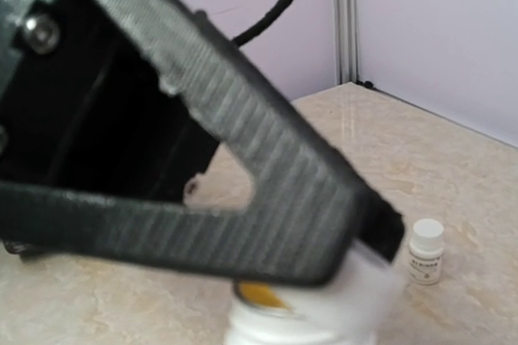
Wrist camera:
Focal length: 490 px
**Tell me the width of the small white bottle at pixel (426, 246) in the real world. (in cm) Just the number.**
3.1

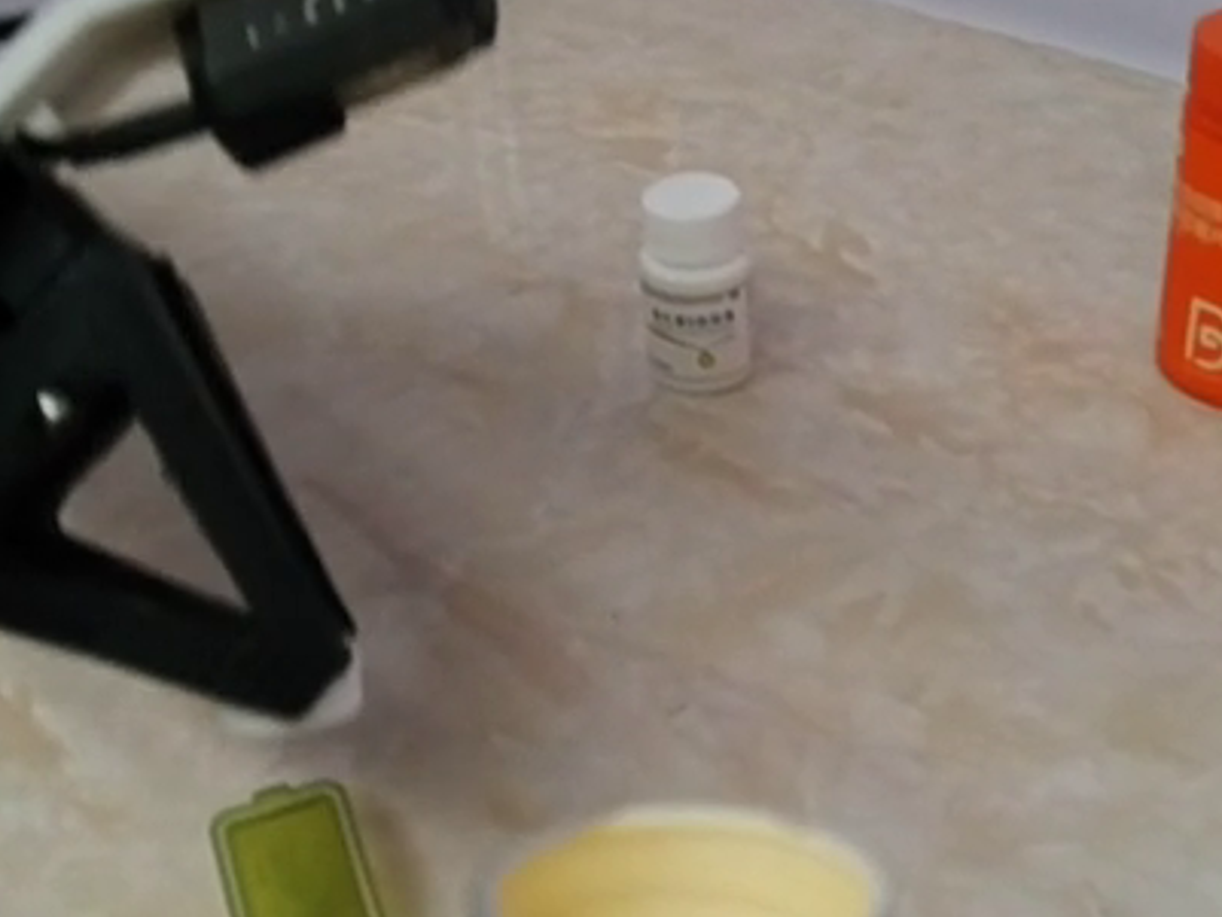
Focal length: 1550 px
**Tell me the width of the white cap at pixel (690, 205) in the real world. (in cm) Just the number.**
2.6

